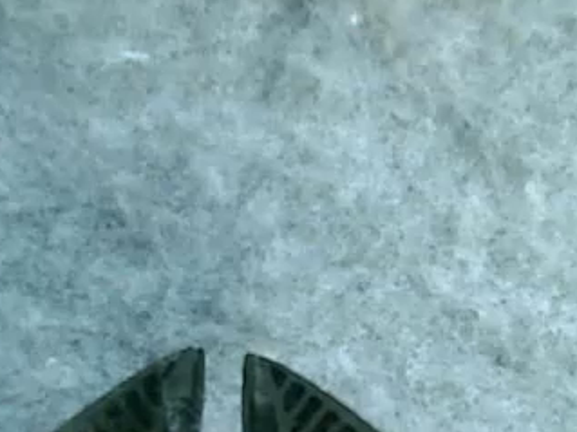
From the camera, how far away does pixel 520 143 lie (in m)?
0.140

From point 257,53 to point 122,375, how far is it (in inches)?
2.21

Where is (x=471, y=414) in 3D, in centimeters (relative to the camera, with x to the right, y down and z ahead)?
(3.0, 3.3, 13.5)

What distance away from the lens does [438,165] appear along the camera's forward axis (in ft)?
0.450

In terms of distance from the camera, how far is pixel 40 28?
5.10 inches

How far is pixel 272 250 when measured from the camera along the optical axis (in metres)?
0.132

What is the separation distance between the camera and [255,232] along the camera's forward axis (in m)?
0.131

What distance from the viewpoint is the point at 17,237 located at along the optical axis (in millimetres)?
126

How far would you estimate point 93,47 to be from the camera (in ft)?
0.428

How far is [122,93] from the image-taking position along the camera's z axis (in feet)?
0.428

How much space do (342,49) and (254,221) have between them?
0.107ft

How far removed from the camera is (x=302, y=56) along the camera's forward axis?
13.6 centimetres

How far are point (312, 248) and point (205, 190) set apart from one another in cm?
2.0

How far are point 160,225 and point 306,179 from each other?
0.025 meters

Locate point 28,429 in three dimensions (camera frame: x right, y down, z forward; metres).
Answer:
(-0.039, 0.032, 0.123)

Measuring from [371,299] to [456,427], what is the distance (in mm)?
25

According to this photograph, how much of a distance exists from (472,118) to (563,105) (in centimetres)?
1.7

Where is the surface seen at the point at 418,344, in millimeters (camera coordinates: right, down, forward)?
(21, 21, 134)
